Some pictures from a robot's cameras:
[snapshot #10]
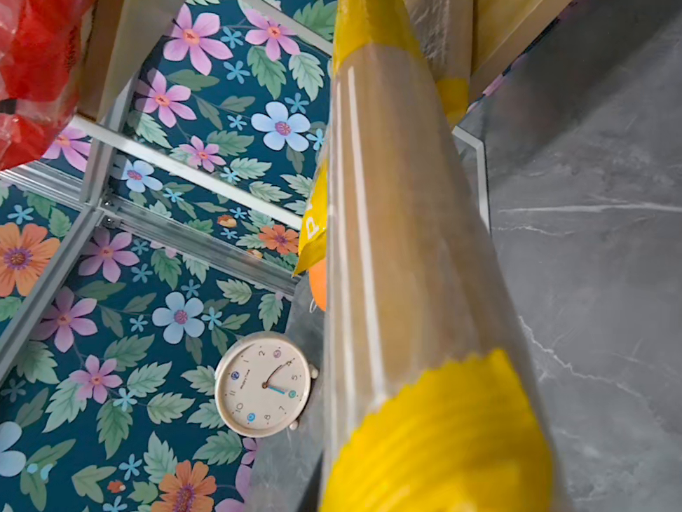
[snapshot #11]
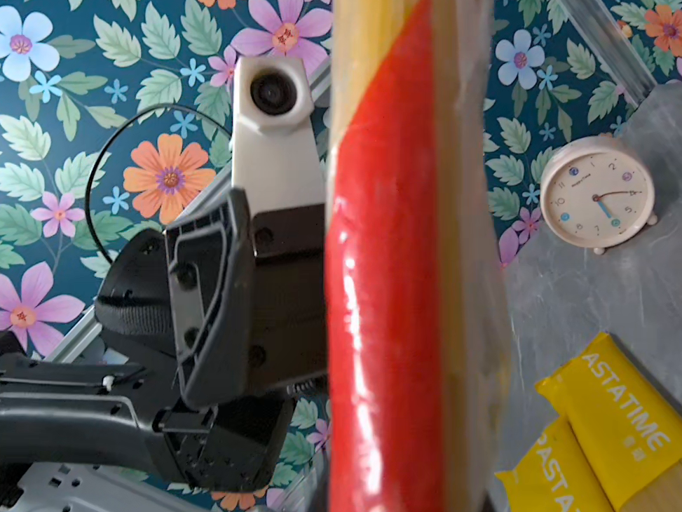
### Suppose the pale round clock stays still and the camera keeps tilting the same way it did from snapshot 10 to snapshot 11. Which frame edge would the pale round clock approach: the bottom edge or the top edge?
the top edge

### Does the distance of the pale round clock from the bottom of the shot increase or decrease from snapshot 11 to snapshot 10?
decrease

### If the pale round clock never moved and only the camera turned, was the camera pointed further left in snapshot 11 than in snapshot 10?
yes

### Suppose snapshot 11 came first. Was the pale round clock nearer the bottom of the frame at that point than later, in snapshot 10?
no

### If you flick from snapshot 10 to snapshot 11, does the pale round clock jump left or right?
right

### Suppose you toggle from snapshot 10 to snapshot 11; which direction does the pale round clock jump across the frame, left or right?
right

